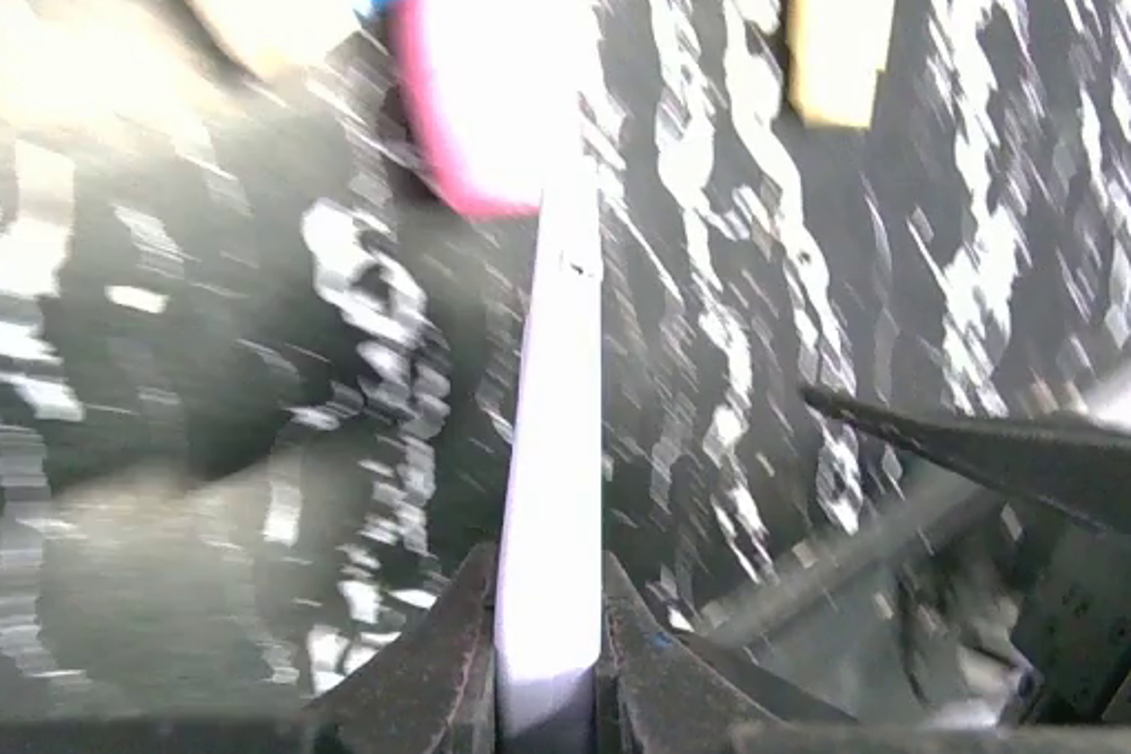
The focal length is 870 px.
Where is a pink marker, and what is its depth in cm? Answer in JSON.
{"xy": [473, 38], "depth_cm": 21.9}
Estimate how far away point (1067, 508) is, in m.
0.17
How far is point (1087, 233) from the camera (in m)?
0.47
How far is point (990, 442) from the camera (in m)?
0.18
